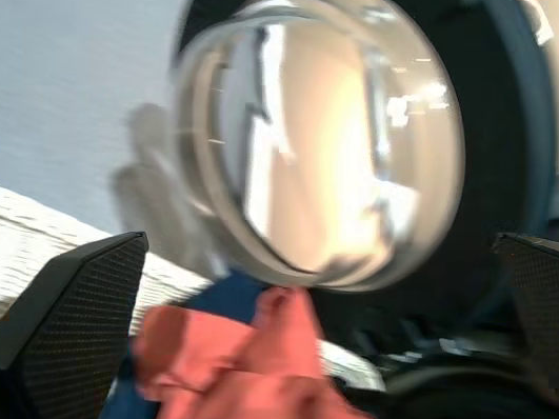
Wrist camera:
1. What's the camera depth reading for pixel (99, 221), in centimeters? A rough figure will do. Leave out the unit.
68
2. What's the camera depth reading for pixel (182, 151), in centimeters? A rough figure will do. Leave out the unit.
37
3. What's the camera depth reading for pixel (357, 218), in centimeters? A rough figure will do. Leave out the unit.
33
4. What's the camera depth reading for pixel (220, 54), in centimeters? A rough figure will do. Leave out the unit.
33
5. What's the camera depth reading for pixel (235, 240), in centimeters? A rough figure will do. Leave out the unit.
37
